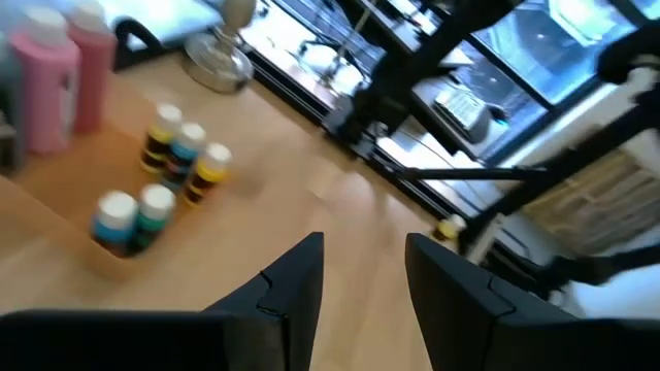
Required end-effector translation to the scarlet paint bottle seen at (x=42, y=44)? left: 27.6 centimetres, up: 7.6 centimetres, forward: 23.1 centimetres
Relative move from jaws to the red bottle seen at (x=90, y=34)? left: 26.1 centimetres, up: 8.9 centimetres, forward: 27.6 centimetres
